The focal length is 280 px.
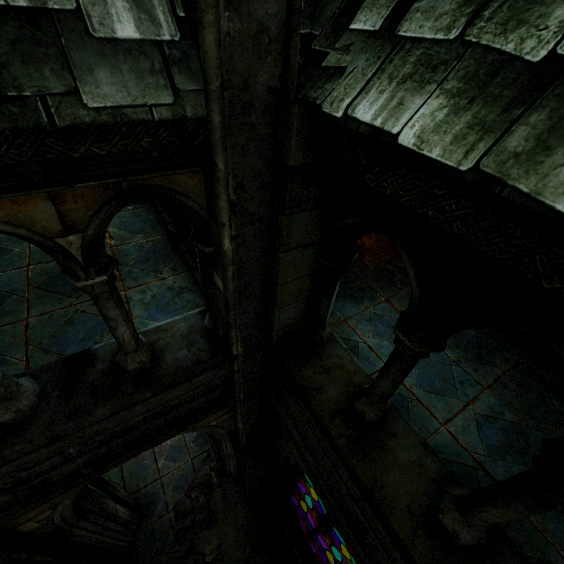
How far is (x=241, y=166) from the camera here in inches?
66.4

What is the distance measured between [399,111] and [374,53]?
0.43 meters

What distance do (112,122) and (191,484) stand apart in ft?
28.0

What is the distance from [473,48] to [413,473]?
287 cm

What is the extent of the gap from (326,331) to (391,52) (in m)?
2.50

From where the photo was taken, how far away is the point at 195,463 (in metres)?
7.57

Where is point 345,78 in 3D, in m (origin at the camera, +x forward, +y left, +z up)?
(1.43, -0.32, 1.03)

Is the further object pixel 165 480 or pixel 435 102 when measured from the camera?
pixel 165 480

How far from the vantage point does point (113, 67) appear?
1267mm

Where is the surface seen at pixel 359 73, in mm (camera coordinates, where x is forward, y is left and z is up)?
(1399, -383, 1034)

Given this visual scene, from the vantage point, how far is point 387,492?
2.29 meters

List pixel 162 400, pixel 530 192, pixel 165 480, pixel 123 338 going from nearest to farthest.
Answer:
pixel 530 192 → pixel 123 338 → pixel 162 400 → pixel 165 480

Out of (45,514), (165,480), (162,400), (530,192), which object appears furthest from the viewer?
(165,480)

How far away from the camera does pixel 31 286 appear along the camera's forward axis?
479 cm

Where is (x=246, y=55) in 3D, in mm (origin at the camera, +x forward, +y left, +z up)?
(1344, 170, 1081)

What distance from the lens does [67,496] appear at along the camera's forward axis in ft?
11.5

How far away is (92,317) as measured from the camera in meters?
4.43

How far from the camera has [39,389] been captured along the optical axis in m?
2.54

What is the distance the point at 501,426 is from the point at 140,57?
5.03 metres

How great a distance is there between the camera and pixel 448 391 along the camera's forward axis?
3.91 m

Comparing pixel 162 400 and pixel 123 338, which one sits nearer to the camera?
pixel 123 338

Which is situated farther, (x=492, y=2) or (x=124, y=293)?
(x=124, y=293)

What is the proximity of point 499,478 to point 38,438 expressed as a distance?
15.2 ft
